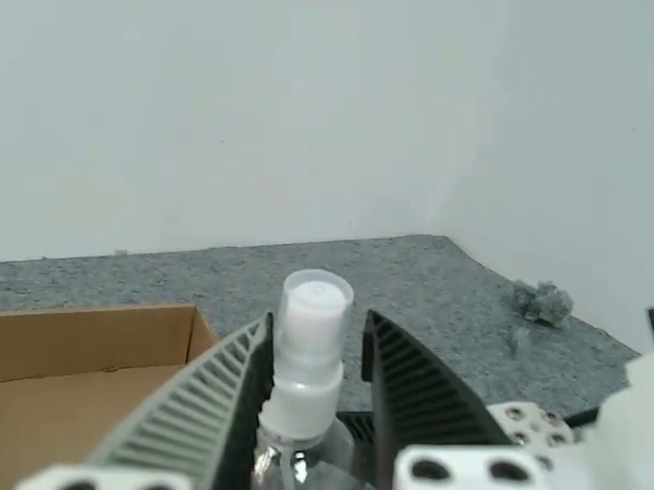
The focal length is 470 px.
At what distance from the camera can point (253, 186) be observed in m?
0.647

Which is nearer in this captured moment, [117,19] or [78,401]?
[78,401]

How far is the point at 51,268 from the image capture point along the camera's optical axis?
1.708 feet

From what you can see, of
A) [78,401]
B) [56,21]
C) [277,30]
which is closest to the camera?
[78,401]

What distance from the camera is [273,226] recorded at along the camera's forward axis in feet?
2.275

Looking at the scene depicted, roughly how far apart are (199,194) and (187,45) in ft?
0.580

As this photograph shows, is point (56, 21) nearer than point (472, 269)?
Yes

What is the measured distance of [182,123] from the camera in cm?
55.9

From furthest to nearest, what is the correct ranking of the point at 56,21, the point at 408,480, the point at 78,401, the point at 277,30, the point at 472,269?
the point at 472,269, the point at 277,30, the point at 56,21, the point at 78,401, the point at 408,480

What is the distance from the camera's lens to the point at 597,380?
1.869ft

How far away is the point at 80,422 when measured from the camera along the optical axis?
329mm

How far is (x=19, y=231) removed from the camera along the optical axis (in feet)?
1.702

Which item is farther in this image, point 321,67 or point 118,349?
point 321,67

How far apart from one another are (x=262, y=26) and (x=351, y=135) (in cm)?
20.1

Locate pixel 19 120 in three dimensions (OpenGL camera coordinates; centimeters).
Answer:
(-30.5, 12.3, -47.1)

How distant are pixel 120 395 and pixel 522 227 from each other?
643 mm

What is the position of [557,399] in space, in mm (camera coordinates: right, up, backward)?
(252, -169, -519)

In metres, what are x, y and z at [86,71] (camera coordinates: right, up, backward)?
(-0.245, 0.177, -0.484)

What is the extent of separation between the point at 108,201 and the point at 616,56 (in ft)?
2.227

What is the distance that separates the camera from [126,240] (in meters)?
0.585

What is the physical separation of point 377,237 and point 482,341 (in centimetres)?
28.6

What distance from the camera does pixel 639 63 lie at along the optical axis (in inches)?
24.14

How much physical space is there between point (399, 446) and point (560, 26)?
30.38 inches
